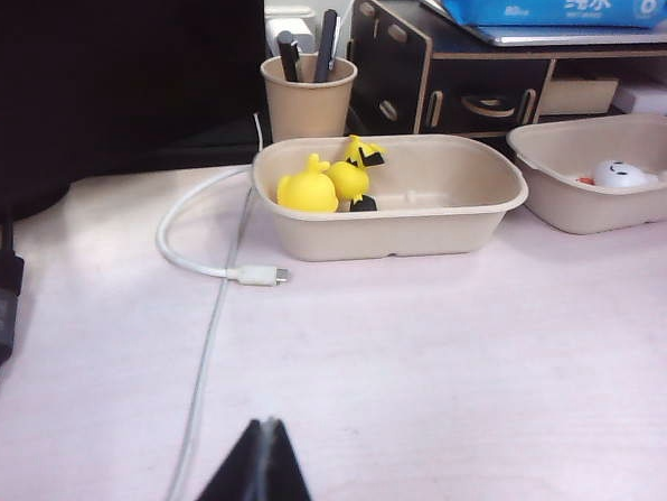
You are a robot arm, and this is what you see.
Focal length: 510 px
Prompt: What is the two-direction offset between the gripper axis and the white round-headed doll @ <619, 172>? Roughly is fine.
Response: 227 millimetres to the right, 63 millimetres down

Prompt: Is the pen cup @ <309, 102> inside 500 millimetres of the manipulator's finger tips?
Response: yes

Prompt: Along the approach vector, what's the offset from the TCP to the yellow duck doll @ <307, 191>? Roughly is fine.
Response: 237 millimetres

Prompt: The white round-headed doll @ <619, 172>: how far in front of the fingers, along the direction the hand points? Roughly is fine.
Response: 287 millimetres

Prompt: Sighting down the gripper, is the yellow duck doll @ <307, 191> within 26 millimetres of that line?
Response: no

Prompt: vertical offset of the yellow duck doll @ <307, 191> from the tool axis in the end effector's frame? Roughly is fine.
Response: 56 millimetres down

